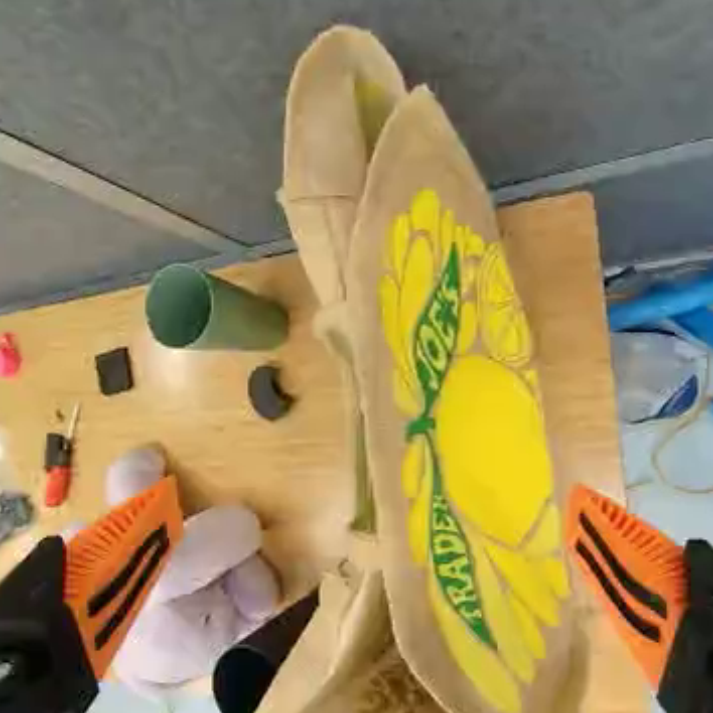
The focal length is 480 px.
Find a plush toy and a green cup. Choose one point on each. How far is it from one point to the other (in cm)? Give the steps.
Plush toy: pixel (216, 591), depth ~ 56.5 cm
Green cup: pixel (246, 317), depth ~ 55.5 cm
Difference in the image plane ~ 32.3 cm
Depth difference = 56.5 - 55.5 = 1.0 cm
Total distance = sqrt(difference in the image plane**2 + depth difference**2) = sqrt(32.3**2 + 1.0**2) = 32.3 cm
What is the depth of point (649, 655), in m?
0.126
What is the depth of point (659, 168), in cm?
58.3
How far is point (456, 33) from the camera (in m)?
0.337
